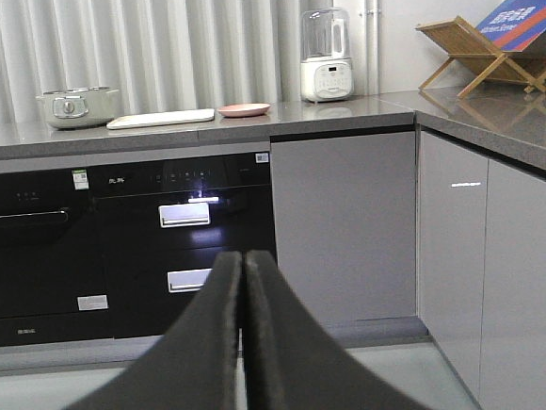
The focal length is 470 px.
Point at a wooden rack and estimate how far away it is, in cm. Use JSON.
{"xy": [471, 52], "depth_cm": 173.1}
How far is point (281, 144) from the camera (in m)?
1.479
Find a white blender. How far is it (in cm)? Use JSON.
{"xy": [327, 55], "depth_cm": 189.8}
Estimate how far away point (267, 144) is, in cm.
148.4
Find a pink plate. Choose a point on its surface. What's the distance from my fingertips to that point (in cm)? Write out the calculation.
Where the fingertips would meet: pixel (245, 286), depth ~ 12.0 cm
Pink plate: pixel (245, 109), depth ~ 163.3 cm
Forward = object depth - fingertip depth = 163.3 - 12.0 = 151.3 cm
Right of the fingertips ~ -0.1 cm
Down from the fingertips ~ -23.9 cm
Straight-line distance = sqrt(forward**2 + right**2 + down**2) = sqrt(151.3**2 + (-0.1)**2 + (-23.9)**2) = 153.2 cm
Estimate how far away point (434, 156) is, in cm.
135.8
